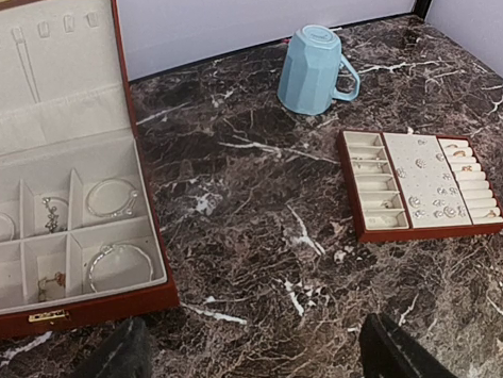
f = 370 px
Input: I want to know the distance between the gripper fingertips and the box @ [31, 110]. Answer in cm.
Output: 35.0
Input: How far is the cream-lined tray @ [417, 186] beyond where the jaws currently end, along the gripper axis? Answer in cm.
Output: 29.6
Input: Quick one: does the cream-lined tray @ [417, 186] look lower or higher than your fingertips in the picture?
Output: higher
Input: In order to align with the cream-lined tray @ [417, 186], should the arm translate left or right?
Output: right
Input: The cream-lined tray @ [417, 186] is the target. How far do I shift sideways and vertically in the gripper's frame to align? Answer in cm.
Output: right 20.3, then down 13.0
